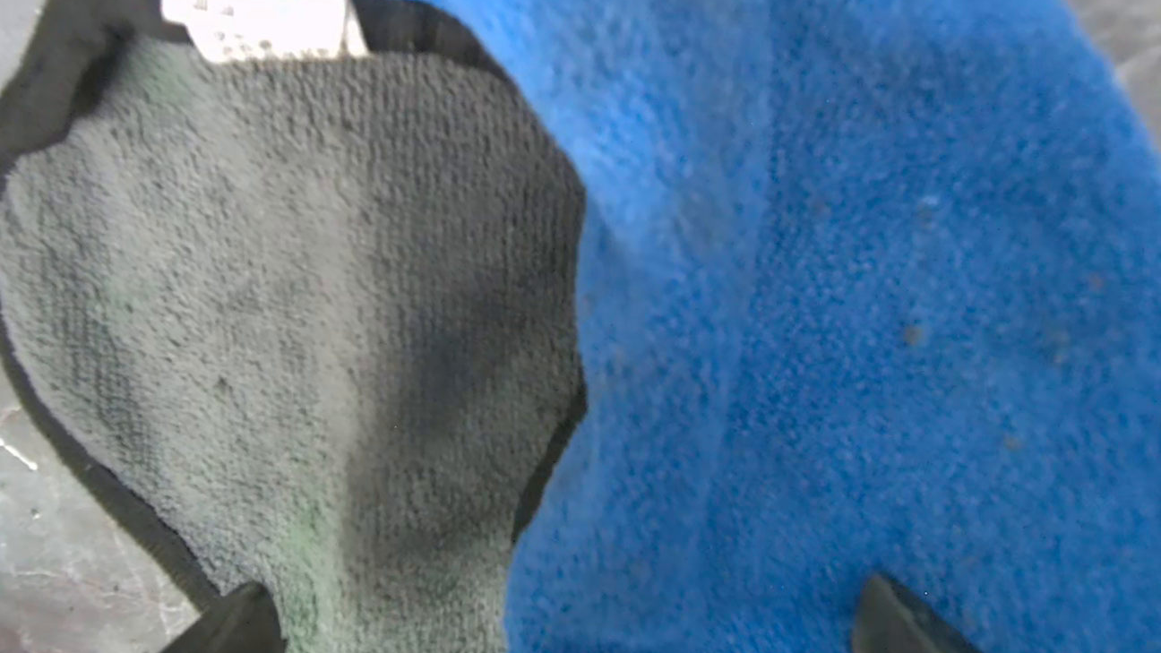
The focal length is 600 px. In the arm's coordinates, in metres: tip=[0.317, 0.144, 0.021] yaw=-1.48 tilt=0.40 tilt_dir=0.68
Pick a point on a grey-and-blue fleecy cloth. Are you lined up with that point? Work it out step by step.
Grey-and-blue fleecy cloth: pixel (931, 356)
Spot straight below the gripper: (573, 609)
Offset right in the picture ≈ 0.050 m
Offset up in the picture ≈ 0.041 m
Picture right, in the arm's axes = (cos(yaw), sin(yaw)) = (cos(-1.48), sin(-1.48)) = (0.091, -0.996)
Picture up, in the arm's axes = (-sin(yaw), cos(yaw)) = (0.996, 0.091)
Move = offset right × picture right + offset up × picture up = 0.050 × (0.091, -0.996) + 0.041 × (0.996, 0.091) = (0.045, -0.046) m
Target = tip + move = (0.317, 0.144) + (0.045, -0.046) = (0.362, 0.098) m
Length of the move = √(0.045² + (-0.046)²) = 0.064 m
Lined up (within 0.02 m)? 0.064 ≥ 0.02, so no
